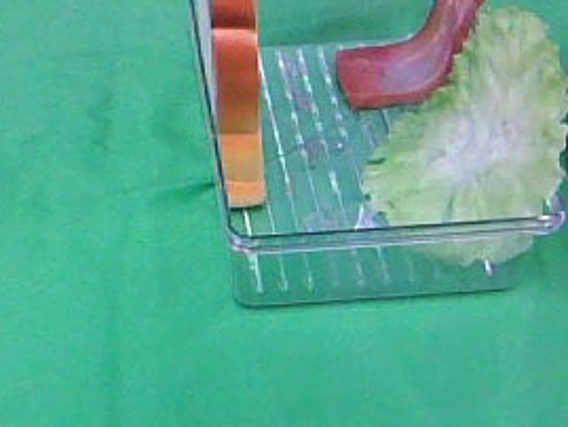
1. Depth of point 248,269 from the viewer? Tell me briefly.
Roughly 42.4 cm from the viewpoint.
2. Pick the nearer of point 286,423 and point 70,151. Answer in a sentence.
I'd say point 286,423.
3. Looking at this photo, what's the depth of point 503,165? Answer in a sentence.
Point 503,165 sits about 46.5 cm away.
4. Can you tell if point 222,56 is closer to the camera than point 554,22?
yes
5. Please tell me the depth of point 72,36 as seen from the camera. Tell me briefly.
Maybe 56.1 cm.
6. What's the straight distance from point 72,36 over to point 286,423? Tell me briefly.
approx 26.1 cm
